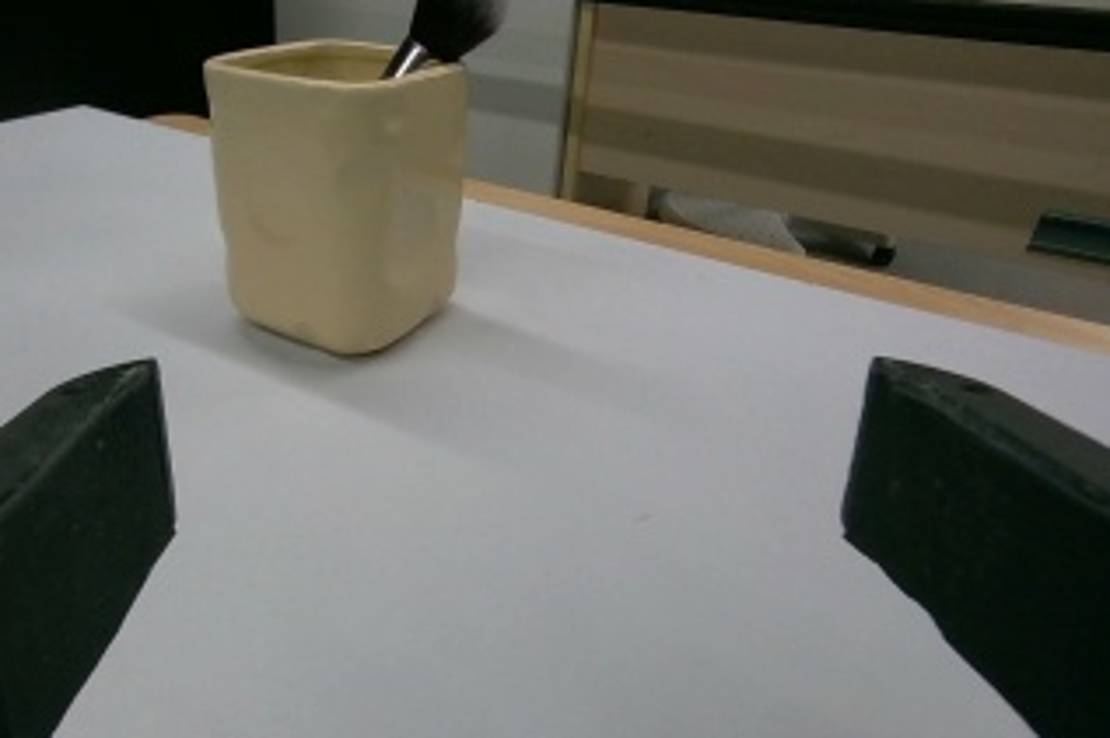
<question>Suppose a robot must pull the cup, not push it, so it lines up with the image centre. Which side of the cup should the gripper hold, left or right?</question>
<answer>right</answer>
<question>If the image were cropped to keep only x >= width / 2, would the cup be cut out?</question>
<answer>yes</answer>
